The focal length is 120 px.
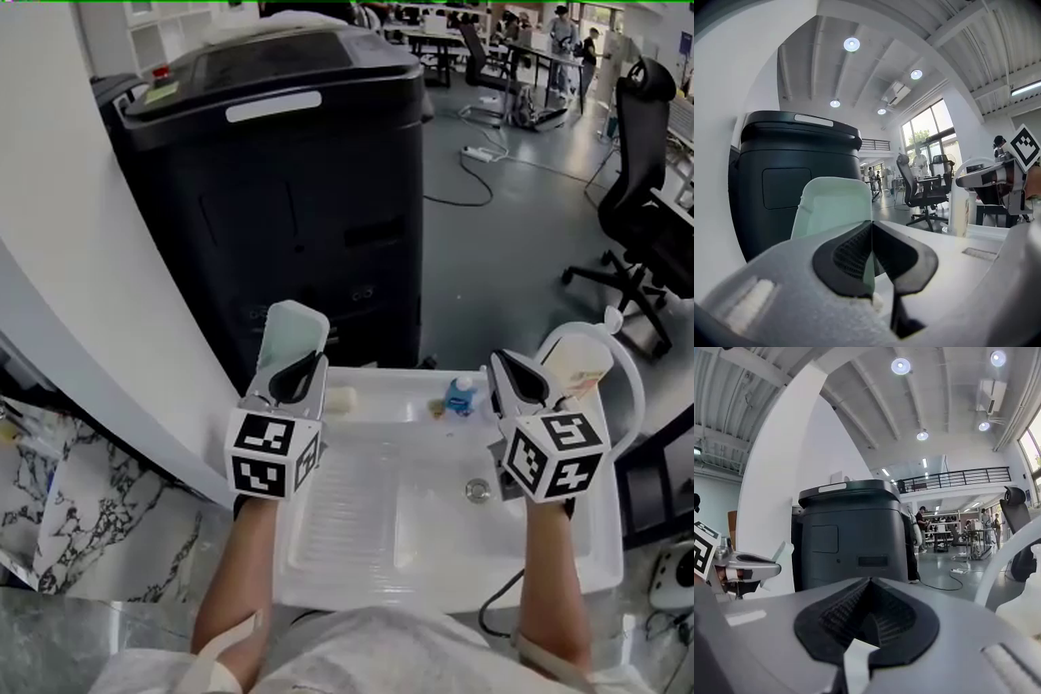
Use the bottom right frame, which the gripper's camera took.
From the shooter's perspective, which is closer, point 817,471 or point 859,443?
point 817,471

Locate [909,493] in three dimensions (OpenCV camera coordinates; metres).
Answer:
(2.110, -1.336, 5.613)

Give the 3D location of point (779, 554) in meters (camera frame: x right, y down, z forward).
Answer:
(-0.188, 0.073, 0.213)

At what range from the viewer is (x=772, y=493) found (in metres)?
0.450

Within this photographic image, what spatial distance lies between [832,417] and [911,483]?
490.8 centimetres

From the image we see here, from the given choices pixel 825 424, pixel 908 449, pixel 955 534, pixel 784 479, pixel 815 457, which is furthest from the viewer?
pixel 908 449

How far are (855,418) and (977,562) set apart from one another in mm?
6751

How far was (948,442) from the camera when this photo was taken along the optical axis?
13.790 ft

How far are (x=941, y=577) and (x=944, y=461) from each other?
19.137 ft

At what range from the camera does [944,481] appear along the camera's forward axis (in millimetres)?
4991

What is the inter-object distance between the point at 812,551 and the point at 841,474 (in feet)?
5.687

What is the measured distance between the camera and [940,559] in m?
3.142

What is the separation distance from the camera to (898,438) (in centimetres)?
515.7

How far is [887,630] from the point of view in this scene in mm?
75

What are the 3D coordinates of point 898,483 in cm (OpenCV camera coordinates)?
(165.0, -200.1, 611.5)

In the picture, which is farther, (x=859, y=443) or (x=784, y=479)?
(x=859, y=443)

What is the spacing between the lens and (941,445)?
4.417 meters

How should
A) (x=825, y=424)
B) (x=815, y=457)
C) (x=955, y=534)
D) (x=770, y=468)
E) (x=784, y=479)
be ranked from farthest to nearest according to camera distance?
(x=955, y=534), (x=825, y=424), (x=815, y=457), (x=784, y=479), (x=770, y=468)

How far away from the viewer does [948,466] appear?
4.701 metres

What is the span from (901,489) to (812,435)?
5158 millimetres

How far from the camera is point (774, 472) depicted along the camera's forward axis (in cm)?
45.2

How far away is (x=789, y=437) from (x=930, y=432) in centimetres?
623.0

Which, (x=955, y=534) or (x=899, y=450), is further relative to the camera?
(x=899, y=450)
